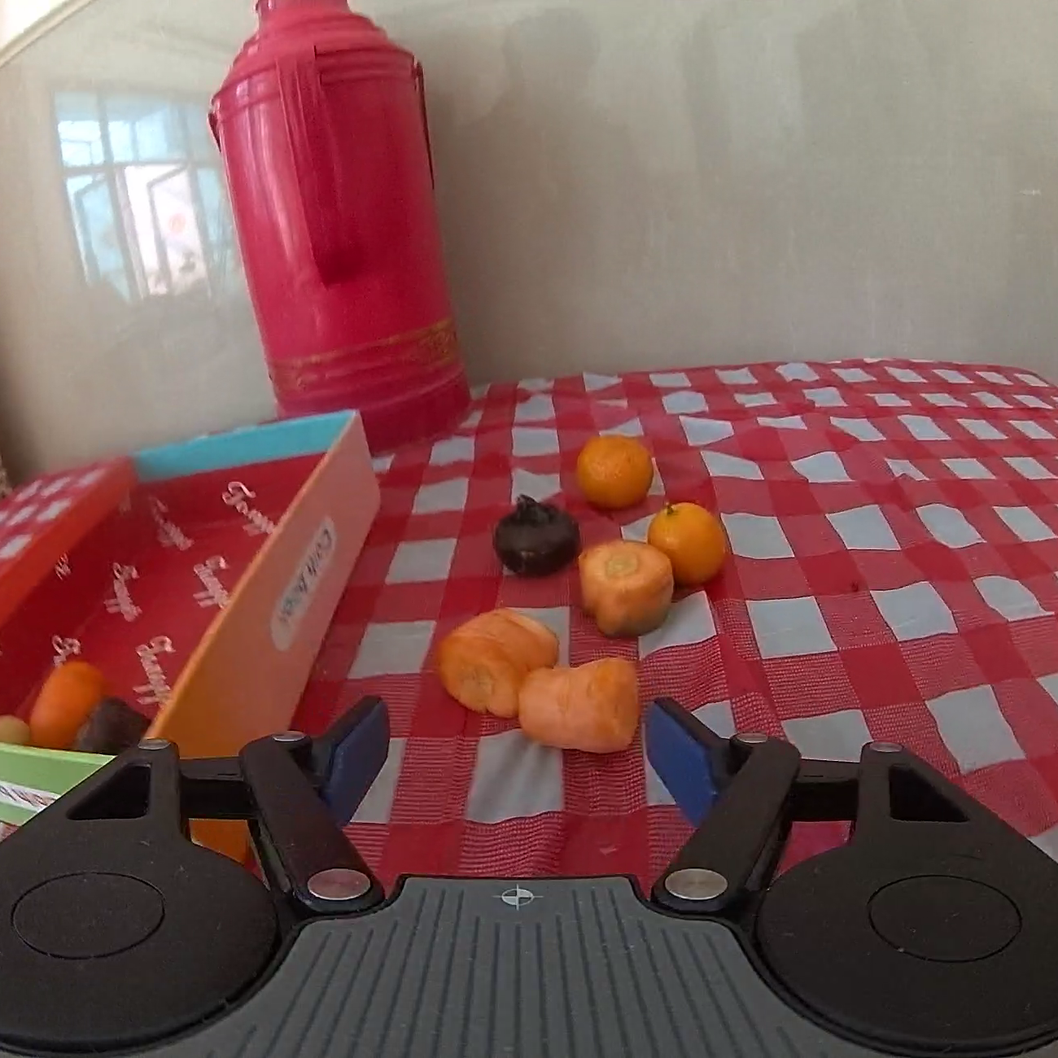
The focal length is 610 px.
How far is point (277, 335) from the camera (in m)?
0.384
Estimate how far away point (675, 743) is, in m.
0.113
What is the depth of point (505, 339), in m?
0.523
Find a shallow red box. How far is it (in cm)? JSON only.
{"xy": [312, 587], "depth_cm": 24.3}
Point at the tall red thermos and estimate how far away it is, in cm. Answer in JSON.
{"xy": [344, 220], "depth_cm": 32.6}
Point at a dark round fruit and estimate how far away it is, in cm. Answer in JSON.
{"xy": [537, 538], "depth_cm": 26.6}
